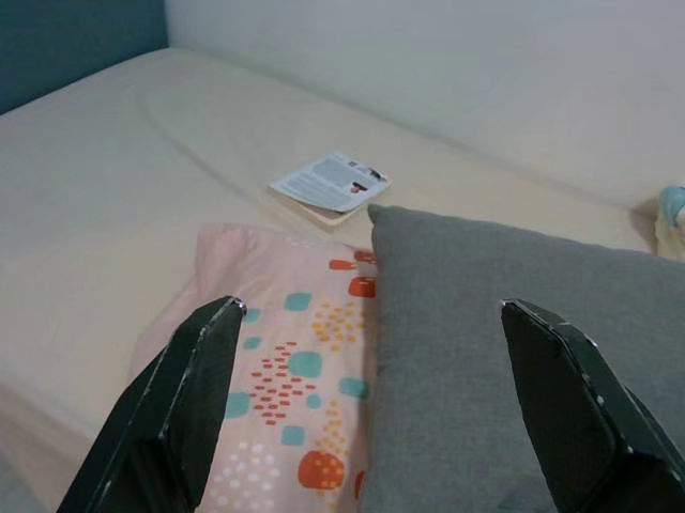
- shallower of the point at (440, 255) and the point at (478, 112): The point at (440, 255).
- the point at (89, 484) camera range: 0.061 meters.
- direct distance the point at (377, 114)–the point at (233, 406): 0.766 meters.
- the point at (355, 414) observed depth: 0.348 meters.
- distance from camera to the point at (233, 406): 0.356 meters.
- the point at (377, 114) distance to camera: 0.969 meters.
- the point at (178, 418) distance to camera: 0.073 meters.
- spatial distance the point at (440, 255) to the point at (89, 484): 0.331 meters.
